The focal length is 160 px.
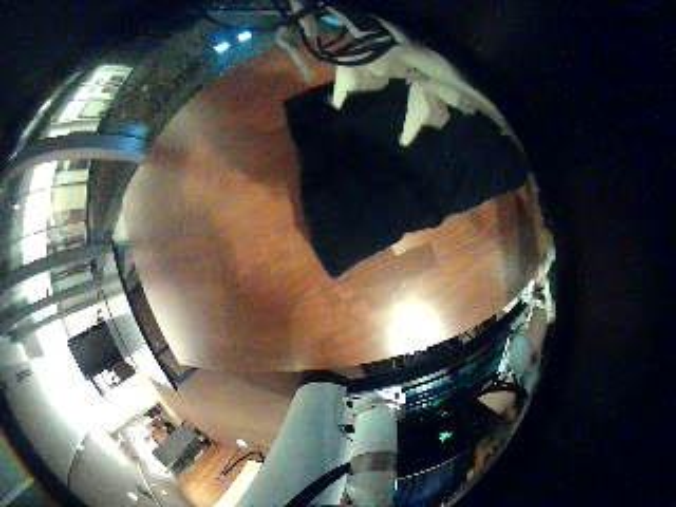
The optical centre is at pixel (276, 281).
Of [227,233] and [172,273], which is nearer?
[227,233]

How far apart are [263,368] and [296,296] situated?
6.60 inches

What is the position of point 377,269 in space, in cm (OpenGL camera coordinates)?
(11.9, 1.4, -16.5)

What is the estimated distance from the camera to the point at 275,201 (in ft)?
0.624

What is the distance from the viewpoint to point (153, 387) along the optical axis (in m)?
4.004

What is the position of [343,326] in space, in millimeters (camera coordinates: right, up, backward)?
(92, -61, -198)

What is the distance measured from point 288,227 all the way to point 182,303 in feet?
0.934

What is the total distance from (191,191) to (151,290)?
1.024 ft

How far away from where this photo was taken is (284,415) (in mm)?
1458

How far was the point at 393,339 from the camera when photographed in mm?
173

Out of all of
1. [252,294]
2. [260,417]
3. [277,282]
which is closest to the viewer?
[277,282]

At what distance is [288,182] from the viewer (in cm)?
17.8

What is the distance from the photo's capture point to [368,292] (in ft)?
0.574

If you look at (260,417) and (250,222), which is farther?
(260,417)

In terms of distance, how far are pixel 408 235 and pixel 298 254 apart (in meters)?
0.132

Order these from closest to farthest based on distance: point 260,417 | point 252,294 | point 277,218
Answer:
point 277,218, point 252,294, point 260,417

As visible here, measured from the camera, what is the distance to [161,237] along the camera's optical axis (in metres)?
0.301

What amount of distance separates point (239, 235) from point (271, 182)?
86 mm

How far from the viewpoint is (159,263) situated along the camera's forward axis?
327 millimetres

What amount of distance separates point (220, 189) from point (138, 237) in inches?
13.20

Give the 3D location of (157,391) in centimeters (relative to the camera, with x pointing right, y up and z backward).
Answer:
(-396.2, -374.1, -378.9)

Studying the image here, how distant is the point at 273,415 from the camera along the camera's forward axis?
1530mm
